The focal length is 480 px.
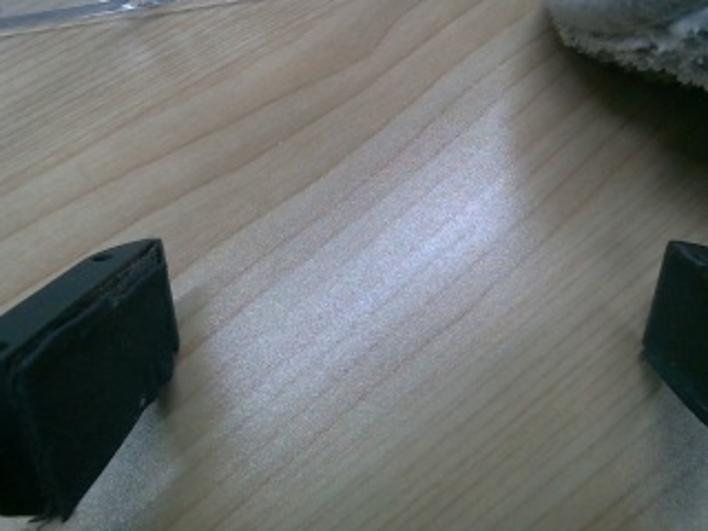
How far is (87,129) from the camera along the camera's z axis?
12.0 cm

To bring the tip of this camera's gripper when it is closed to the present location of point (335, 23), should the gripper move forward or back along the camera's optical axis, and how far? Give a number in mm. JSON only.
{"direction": "forward", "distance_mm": 24}

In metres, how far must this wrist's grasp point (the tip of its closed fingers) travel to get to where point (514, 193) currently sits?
0.029

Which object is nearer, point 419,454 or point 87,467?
point 87,467

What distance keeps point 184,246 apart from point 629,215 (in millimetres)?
101

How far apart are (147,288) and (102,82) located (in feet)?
0.250

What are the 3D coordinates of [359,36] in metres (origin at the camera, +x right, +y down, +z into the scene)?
(0.002, -0.062, 0.129)

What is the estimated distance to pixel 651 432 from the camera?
0.089 m

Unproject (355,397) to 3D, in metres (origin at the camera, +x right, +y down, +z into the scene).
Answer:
(0.000, 0.026, 0.094)

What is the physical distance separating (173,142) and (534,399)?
100 millimetres

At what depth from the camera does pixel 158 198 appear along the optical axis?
112 mm

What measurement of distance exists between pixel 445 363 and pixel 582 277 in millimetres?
36

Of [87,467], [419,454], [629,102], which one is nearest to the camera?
[87,467]

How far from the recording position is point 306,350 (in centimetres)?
9.8

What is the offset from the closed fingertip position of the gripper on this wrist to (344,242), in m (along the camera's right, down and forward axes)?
(-0.013, 0.000, -0.001)

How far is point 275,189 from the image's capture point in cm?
11.2

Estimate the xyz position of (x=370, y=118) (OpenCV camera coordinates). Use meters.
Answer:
(0.004, -0.036, 0.119)

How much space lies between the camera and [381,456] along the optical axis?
90 millimetres

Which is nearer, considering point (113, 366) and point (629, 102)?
point (113, 366)

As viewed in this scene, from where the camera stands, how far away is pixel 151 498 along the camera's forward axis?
3.49 inches

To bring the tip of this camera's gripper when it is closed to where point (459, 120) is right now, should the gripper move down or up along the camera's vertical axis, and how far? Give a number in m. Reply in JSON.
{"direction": "up", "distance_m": 0.031}

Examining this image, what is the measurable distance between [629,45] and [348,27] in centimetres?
7.0

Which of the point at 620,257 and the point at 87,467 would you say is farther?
the point at 620,257

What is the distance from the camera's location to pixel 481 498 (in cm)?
8.6

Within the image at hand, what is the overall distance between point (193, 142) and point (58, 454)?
0.078 meters

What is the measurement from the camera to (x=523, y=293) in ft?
0.330

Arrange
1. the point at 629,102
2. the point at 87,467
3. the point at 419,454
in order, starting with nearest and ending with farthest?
1. the point at 87,467
2. the point at 419,454
3. the point at 629,102
